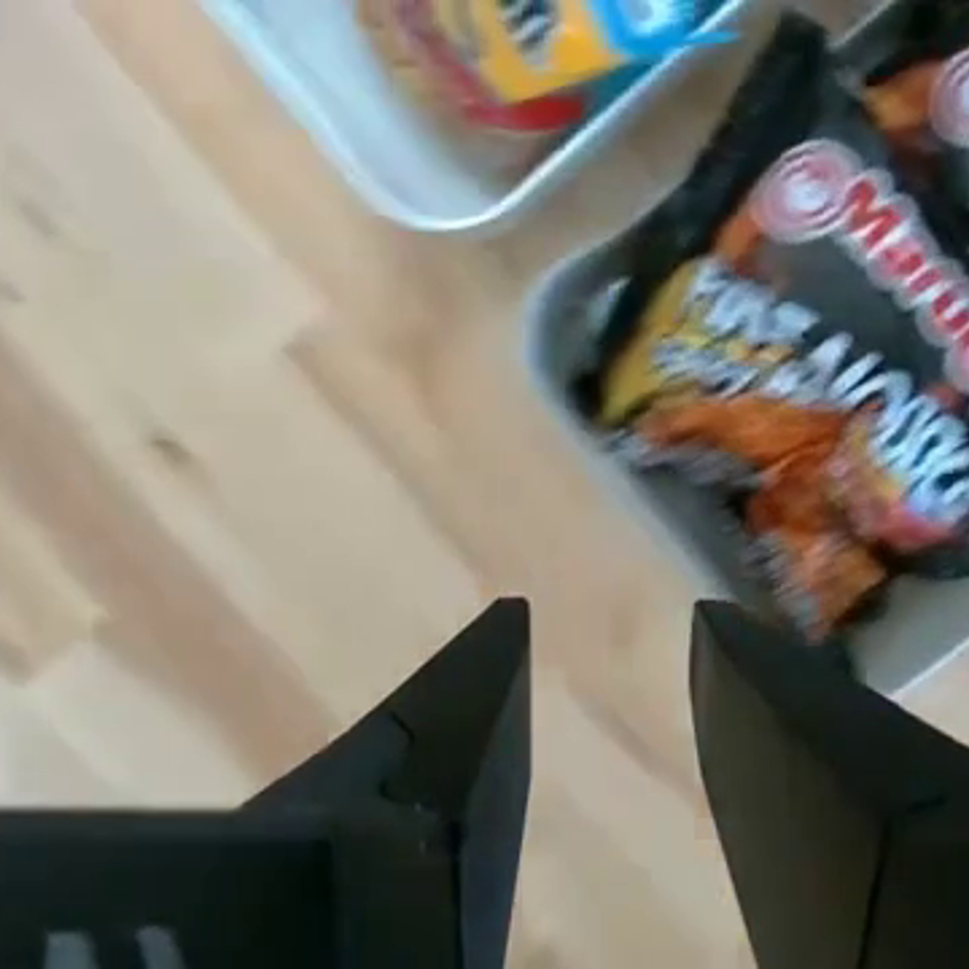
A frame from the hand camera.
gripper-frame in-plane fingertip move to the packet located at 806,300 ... 5.1 cm to the right; 2.7 cm up
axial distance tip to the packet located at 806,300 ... 10.4 cm
